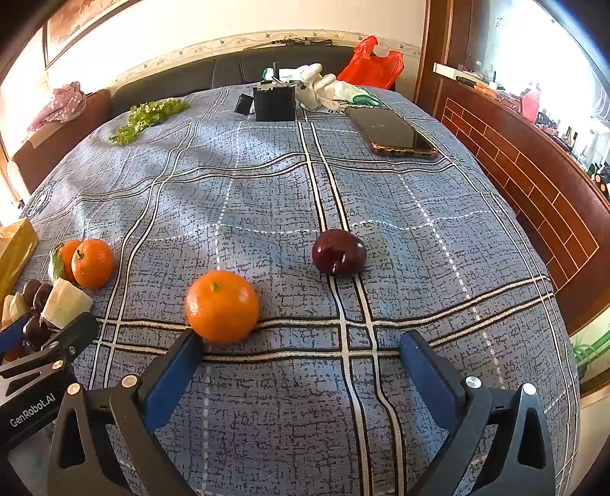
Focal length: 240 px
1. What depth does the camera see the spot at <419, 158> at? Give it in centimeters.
20.4
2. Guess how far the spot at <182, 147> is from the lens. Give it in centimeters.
23.3
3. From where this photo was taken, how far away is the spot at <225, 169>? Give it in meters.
0.199
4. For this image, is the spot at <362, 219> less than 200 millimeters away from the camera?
Yes.
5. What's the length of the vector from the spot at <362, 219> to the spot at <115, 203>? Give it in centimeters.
23.6
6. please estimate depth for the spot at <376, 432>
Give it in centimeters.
7.6
